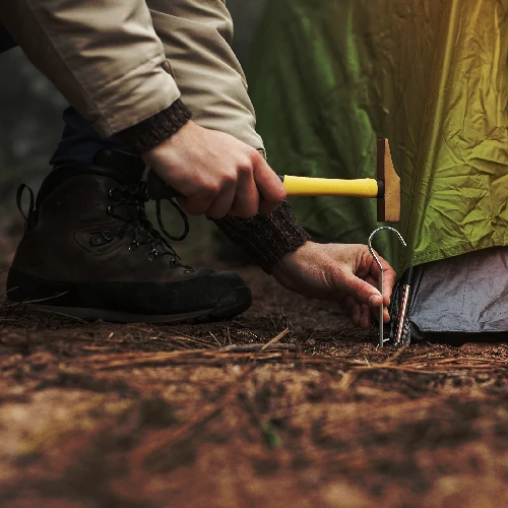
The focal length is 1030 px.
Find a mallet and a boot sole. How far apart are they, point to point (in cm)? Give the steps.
Mallet: at (333, 186), depth ~ 122.7 cm
Boot sole: at (128, 317), depth ~ 126.6 cm
Difference across the image ~ 29.4 cm
Depth difference = 126.6 - 122.7 = 3.9 cm
Straight-line distance = sqrt(difference across the image**2 + depth difference**2) = sqrt(29.4**2 + 3.9**2) = 29.7 cm
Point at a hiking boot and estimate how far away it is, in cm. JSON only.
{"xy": [111, 252], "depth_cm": 126.1}
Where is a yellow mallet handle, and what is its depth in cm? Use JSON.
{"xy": [331, 187], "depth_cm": 122.7}
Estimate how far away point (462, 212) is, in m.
1.29
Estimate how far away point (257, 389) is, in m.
0.87
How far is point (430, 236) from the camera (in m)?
1.29
